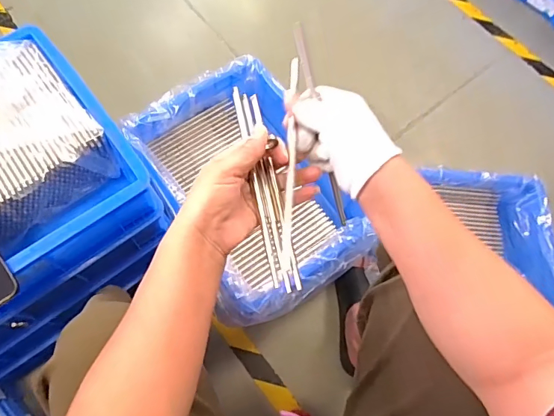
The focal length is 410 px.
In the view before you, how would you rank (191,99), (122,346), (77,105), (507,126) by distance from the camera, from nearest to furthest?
(122,346)
(77,105)
(191,99)
(507,126)

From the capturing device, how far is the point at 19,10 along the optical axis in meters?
1.05

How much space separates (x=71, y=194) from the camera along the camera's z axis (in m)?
0.56

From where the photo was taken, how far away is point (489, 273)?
35.2 cm

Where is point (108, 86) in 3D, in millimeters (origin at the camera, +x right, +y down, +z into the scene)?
(-404, -290, 956)

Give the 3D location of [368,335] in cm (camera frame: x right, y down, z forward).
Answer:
(10.7, 15.1, 50.1)

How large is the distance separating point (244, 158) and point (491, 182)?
2.349ft

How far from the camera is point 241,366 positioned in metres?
0.79

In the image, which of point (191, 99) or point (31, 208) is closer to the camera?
point (31, 208)

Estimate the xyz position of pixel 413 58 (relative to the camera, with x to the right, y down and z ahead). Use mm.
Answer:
(347, -384, 1100)

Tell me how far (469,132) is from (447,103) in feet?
0.30

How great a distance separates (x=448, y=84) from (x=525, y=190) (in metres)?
0.34

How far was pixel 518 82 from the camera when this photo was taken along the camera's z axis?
108.2 cm

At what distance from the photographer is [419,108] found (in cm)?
107.8

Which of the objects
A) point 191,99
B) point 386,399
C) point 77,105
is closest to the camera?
point 386,399

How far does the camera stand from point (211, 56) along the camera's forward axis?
3.462 ft

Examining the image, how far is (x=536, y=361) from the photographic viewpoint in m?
0.34

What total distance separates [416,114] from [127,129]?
0.71m

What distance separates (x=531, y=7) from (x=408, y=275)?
1.15 meters

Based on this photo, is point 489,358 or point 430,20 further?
point 430,20

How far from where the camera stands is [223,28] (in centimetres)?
118.9

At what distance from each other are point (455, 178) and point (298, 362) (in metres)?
0.49

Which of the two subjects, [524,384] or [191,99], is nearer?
[524,384]
